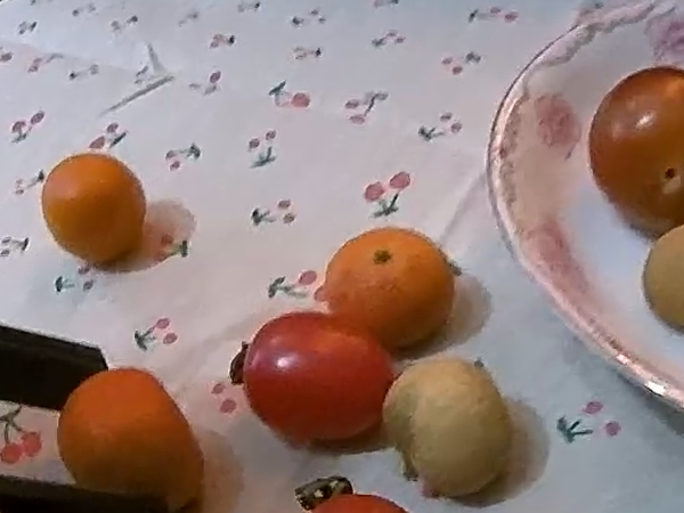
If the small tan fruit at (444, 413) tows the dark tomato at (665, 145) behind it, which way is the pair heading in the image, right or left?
Left
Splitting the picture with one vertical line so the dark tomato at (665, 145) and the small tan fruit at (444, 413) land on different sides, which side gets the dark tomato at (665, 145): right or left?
Right
